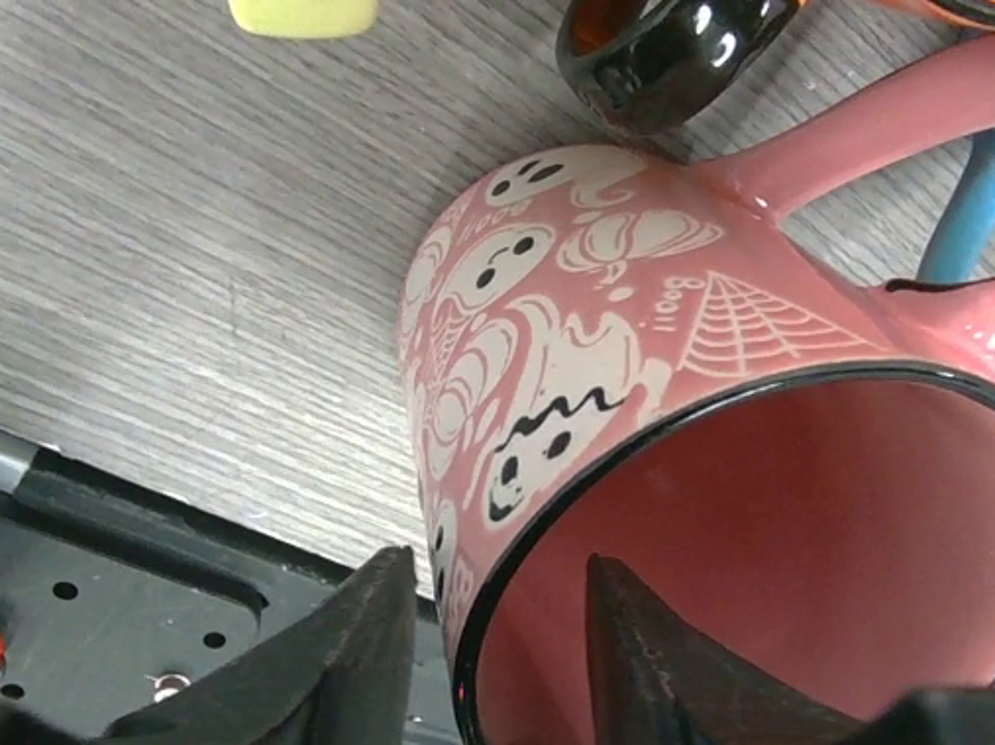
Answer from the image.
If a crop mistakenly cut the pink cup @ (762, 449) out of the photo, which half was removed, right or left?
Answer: right
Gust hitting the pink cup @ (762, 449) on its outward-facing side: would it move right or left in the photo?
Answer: left
